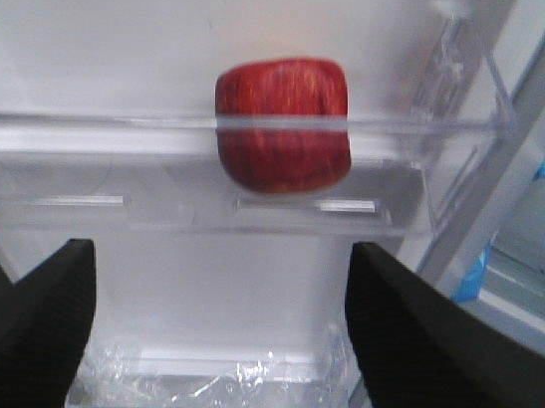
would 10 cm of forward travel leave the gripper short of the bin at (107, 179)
yes
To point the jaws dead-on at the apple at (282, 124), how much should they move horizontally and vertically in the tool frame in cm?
right 2.4 cm and up 1.1 cm
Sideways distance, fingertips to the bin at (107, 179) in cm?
left 6.9 cm
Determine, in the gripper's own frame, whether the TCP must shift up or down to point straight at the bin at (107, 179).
down
